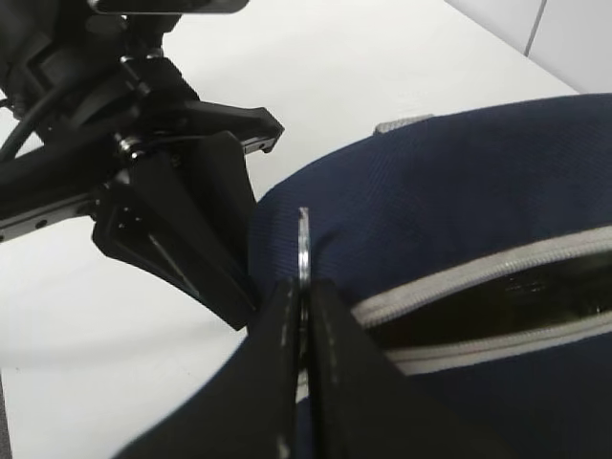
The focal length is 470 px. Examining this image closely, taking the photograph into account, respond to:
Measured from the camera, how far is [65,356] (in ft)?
1.22

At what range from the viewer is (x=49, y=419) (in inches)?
13.55

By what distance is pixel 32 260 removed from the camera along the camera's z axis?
1.411 ft

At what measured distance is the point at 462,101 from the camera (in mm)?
503

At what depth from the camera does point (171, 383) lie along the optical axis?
35.0cm

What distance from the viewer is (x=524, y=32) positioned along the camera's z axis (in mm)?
539

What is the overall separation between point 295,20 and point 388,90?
18.6 cm

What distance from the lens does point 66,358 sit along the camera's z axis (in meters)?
0.37

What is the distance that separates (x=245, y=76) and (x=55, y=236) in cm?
27.4

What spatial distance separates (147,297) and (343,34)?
1.303 feet

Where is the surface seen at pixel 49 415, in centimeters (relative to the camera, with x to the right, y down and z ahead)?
(-18.9, 14.9, 34.6)

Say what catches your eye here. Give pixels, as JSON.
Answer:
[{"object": "ring", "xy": [303, 244]}, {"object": "zipper", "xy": [449, 285]}]

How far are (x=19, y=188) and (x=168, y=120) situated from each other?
0.211ft

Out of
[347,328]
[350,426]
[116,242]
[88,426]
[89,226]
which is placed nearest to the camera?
[350,426]

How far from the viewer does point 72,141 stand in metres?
0.19

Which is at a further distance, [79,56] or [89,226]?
[89,226]

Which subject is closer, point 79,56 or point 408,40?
point 79,56

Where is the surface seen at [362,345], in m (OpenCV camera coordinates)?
(0.010, 0.024, 0.085)
